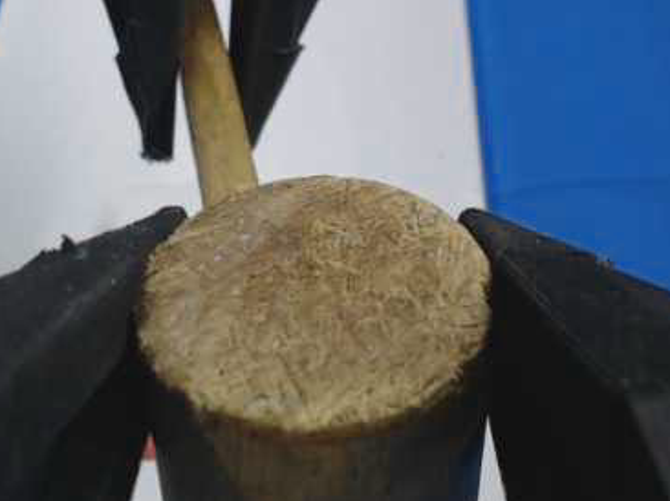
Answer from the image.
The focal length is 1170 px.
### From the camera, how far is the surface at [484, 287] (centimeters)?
13.2cm

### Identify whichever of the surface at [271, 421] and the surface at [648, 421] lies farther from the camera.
the surface at [271, 421]

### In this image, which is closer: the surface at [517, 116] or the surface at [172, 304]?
the surface at [172, 304]

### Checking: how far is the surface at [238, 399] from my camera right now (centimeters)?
11.9cm

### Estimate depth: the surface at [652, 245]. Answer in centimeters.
44.0cm

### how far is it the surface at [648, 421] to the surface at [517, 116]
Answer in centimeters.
41.0cm

